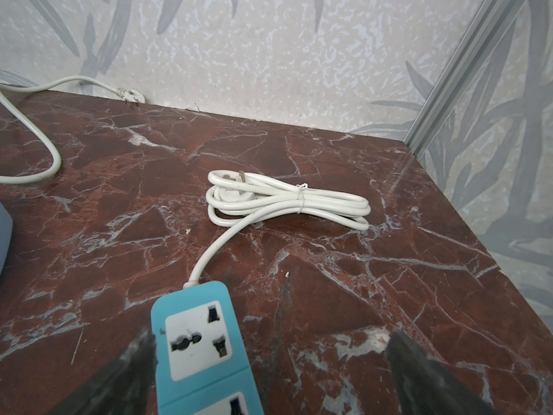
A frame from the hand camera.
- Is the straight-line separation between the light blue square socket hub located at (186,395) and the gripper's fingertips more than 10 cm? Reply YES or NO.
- NO
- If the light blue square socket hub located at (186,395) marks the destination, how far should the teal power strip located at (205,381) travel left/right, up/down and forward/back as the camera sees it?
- left 0.8 cm, then down 0.3 cm, then back 0.5 cm
